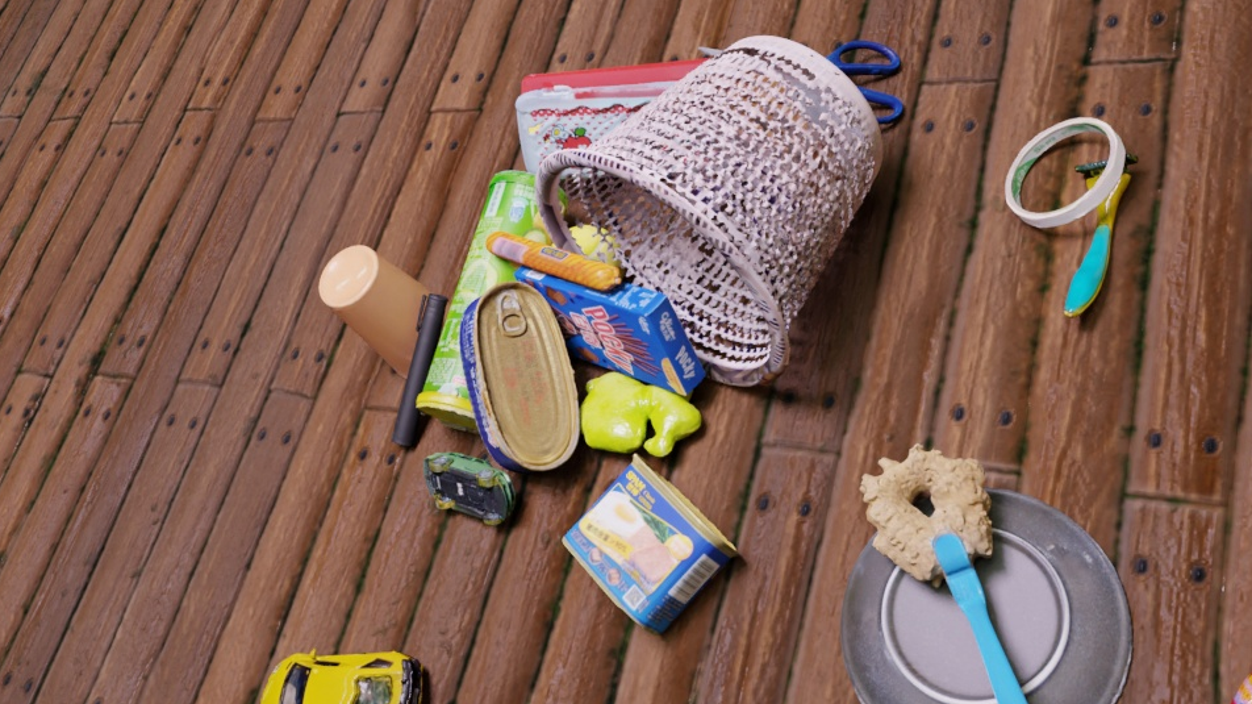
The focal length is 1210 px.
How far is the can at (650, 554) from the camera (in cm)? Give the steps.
Opposite edges: (598, 498), (695, 596)
Actual size parallel to the image plane ≈ 9.9 cm
Size in pixels = √((695 − 598)² + (596 − 498)²) = 138 px
Distance = focal length × actual size / size in pixels = 1210 × 9.9 / 138 = 86.8 cm
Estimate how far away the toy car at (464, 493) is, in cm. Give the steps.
Opposite edges: (423, 472), (515, 502)
Actual size parallel to the image plane ≈ 7.6 cm
Size in pixels = √((515 − 423)² + (502 − 472)²) = 97 px
Distance = focal length × actual size / size in pixels = 1210 × 7.6 / 97 = 94.8 cm
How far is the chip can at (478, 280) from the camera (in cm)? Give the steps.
Opposite edges: (530, 174), (443, 423)
Actual size parallel to the image plane ≈ 22.1 cm
Size in pixels = √((530 − 443)² + (423 − 174)²) = 264 px
Distance = focal length × actual size / size in pixels = 1210 × 22.1 / 264 = 101.3 cm
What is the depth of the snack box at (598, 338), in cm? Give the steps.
Opposite edges: (516, 269), (704, 378)
Actual size parallel to the image plane ≈ 16.7 cm
Size in pixels = √((704 − 516)² + (378 − 269)²) = 217 px
Distance = focal length × actual size / size in pixels = 1210 × 16.7 / 217 = 93.1 cm
